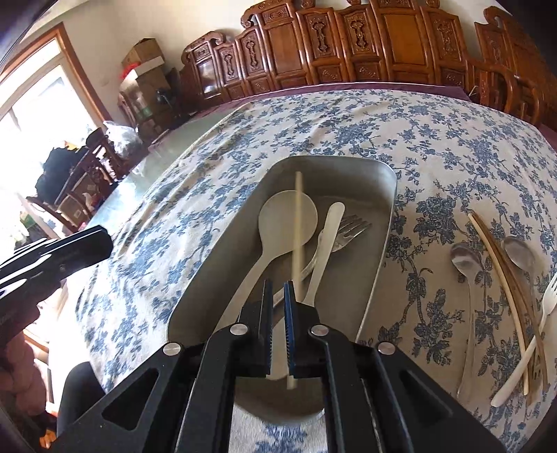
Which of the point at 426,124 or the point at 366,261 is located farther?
the point at 426,124

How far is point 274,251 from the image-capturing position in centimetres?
19.5

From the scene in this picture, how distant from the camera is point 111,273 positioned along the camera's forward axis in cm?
29.3

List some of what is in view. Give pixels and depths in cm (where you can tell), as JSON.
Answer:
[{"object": "grey metal tray", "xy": [348, 161], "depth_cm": 18.7}, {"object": "light wooden chopstick", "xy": [298, 223], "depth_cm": 19.8}, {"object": "white fork", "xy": [550, 300]}, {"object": "metal fork", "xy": [350, 227], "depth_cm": 19.6}, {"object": "pale narrow spoon", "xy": [331, 227], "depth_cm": 17.9}]

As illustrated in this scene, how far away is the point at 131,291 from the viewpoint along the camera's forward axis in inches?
9.69

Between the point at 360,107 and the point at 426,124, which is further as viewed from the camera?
the point at 360,107

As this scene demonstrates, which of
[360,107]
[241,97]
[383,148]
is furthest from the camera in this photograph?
[241,97]

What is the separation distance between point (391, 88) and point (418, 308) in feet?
3.343

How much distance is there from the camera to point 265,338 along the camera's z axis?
0.257ft

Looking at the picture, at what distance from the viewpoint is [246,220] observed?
191 millimetres

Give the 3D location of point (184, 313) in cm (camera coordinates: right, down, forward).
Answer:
(-7.0, 5.9, 14.4)

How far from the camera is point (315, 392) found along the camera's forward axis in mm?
122

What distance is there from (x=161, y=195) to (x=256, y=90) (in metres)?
1.241

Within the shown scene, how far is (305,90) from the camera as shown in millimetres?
946

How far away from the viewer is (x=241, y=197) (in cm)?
28.9

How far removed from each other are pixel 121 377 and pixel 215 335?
0.752 ft

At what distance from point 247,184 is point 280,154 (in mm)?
77

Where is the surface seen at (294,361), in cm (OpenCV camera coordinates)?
(0.6, 4.5, 6.8)
